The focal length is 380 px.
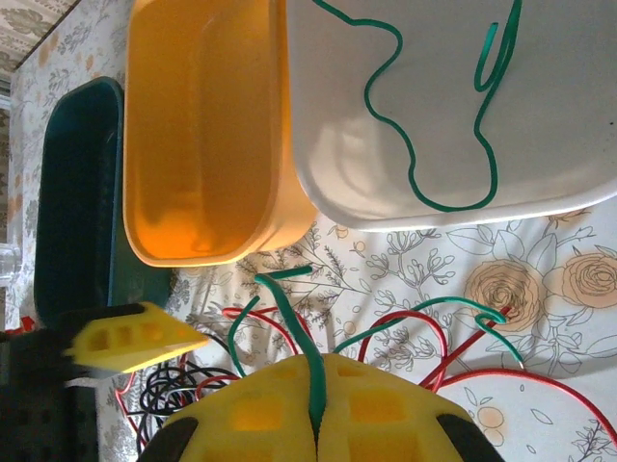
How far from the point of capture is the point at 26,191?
60.4cm

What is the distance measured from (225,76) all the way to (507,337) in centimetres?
29.7

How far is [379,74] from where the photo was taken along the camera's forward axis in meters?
0.245

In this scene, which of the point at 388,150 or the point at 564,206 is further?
the point at 388,150

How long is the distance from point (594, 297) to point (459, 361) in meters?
0.074

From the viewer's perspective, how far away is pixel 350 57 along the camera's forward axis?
0.253 metres

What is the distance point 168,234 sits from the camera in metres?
0.313

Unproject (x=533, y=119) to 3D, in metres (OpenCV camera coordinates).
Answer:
(0.115, -0.058, 0.193)

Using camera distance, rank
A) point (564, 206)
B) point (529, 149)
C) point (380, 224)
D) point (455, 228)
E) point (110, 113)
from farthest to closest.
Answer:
point (110, 113) > point (455, 228) > point (529, 149) > point (380, 224) > point (564, 206)

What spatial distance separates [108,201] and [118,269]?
167 millimetres

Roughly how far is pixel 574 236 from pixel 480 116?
0.258ft

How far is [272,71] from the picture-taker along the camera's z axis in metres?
0.217

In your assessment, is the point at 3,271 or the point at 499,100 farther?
the point at 3,271

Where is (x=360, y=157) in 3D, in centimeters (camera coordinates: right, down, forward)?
(3.1, -4.7, 24.3)

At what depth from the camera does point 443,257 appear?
0.715 ft

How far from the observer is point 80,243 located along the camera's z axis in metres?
0.424

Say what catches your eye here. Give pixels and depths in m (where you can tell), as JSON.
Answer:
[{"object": "green cable", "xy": [293, 327]}, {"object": "white tray", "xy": [578, 95], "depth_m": 0.183}]

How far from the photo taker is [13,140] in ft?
2.149
